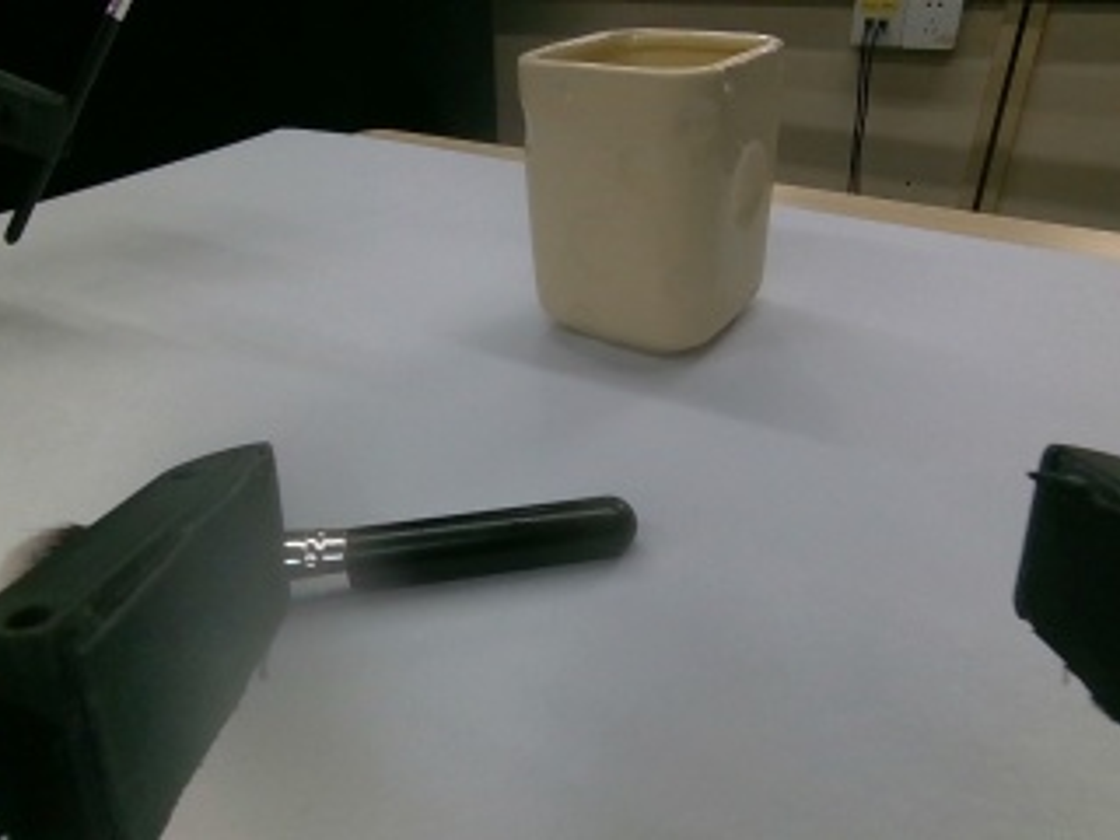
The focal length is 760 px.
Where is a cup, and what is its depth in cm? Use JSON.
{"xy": [649, 103], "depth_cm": 24.8}
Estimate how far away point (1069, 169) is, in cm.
128.2
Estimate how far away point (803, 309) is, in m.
0.336
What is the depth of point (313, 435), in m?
0.274
